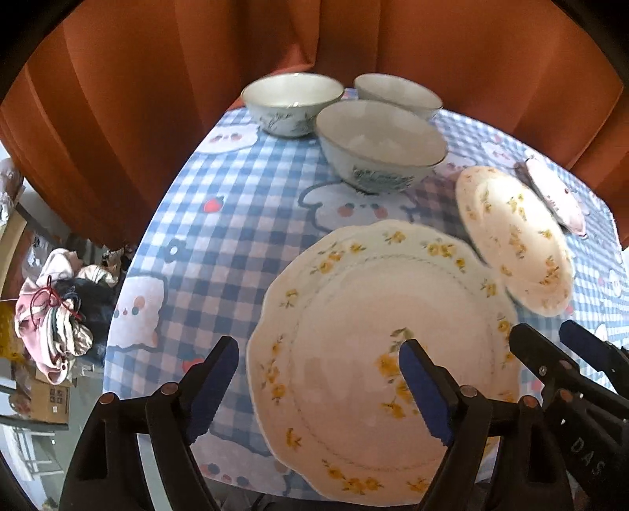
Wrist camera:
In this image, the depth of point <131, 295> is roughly 18.7 centimetres.
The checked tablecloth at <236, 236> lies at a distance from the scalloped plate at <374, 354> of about 15.8 centimetres.
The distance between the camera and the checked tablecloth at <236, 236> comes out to 21.7 centimetres.
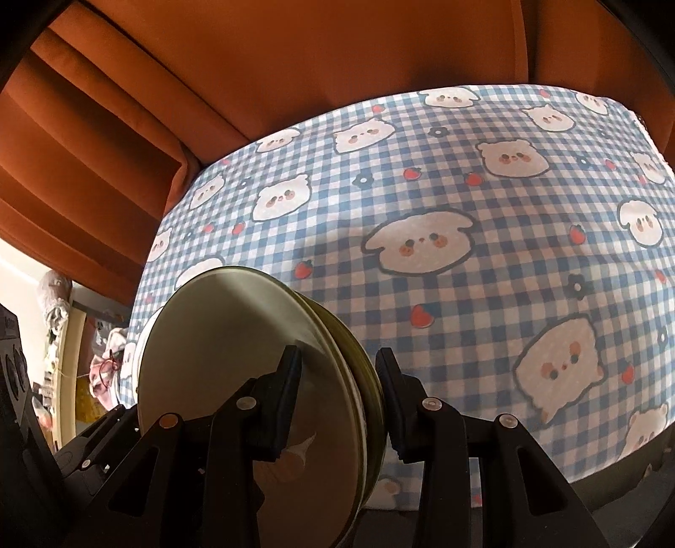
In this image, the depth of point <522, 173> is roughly 23.8 centimetres.
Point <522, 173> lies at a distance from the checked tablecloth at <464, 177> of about 8.2 centimetres.
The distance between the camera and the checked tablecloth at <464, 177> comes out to 26.6 centimetres.
